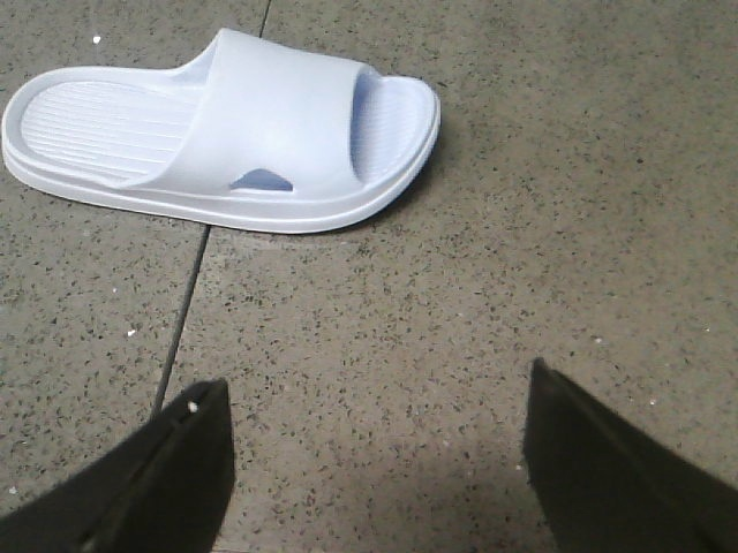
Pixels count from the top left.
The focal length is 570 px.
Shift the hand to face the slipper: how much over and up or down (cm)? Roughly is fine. left: 5 / up: 3
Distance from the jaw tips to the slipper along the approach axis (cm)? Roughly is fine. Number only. 18
